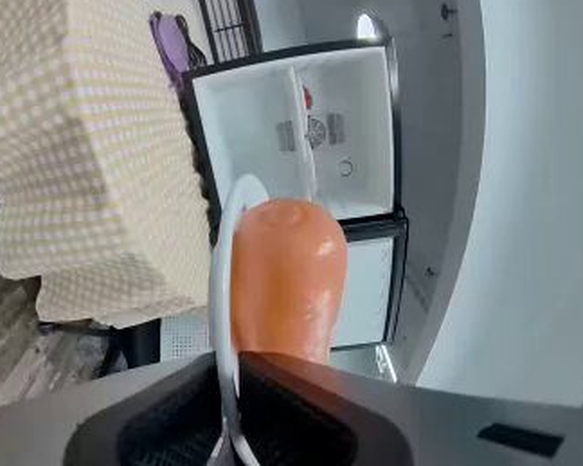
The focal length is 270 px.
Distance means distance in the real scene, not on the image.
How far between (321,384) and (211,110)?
2.043ft

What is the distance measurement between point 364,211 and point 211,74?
1.468 feet

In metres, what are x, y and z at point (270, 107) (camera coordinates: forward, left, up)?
(0.697, 0.048, 0.343)

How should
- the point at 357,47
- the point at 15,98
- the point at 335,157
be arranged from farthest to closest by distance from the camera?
the point at 335,157, the point at 357,47, the point at 15,98

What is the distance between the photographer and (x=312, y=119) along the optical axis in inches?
28.12

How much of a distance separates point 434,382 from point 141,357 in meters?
2.771

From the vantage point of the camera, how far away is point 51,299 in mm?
375

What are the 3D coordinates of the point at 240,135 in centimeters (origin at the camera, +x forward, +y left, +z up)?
(72.2, 13.8, 27.4)

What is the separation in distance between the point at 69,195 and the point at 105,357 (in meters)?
1.144

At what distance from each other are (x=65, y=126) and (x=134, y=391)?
283 millimetres

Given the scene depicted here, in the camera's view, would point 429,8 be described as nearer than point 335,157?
No

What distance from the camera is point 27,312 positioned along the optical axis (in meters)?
0.643

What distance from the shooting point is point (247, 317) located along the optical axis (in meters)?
0.109

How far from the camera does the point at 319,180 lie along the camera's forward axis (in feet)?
2.608

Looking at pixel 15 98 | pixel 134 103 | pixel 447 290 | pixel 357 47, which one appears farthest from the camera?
pixel 447 290

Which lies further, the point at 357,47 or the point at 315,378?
the point at 357,47

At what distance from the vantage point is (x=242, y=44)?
44.17 inches

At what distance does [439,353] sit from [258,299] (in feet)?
8.899

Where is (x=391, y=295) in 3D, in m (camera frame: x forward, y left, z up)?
(0.675, -0.251, -0.156)

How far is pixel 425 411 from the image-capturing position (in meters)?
0.064

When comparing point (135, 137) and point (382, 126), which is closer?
point (135, 137)

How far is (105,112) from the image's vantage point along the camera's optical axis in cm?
24.4

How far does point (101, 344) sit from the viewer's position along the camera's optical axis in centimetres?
99.8
